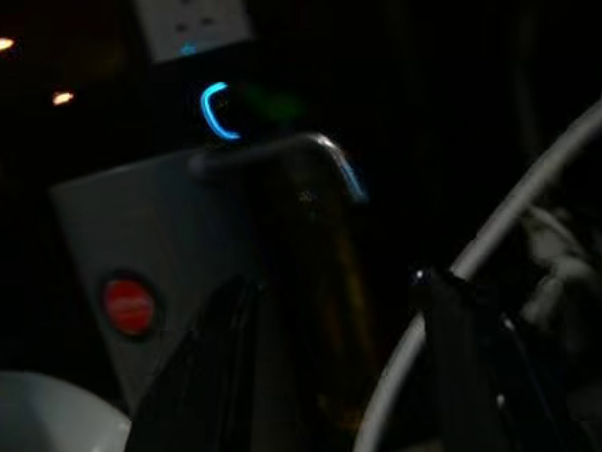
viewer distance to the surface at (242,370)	8 cm
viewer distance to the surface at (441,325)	9 cm
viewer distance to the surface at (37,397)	44 cm
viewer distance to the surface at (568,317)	48 cm
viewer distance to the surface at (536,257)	49 cm
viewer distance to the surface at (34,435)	42 cm
